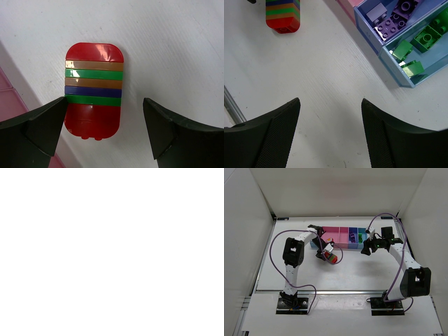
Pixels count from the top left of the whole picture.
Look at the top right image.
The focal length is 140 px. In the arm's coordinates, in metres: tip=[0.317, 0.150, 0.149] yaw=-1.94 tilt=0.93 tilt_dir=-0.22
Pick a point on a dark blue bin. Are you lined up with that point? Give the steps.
Dark blue bin: at (367, 29)
Spot straight below the gripper: (346, 96)
Offset right in the image ~ 0.041 m
Offset up in the image ~ 0.109 m
Image right, in the arm's axes = (cos(yaw), sin(yaw)) = (cos(-1.94), sin(-1.94)) = (-0.361, -0.933)
Image up, in the arm's axes = (-sin(yaw), cos(yaw)) = (0.933, -0.361)
Move = offset right * image right + offset up * image up = 0.041 * (-0.361, -0.933) + 0.109 * (0.933, -0.361) = (0.087, -0.078) m
New position = tip + move = (0.317, 0.150) + (0.087, -0.078) = (0.404, 0.072) m
Length of the move = sqrt(0.087**2 + (-0.078)**2) = 0.117 m
Lined up (within 0.02 m)? 0.117 >= 0.02, so no
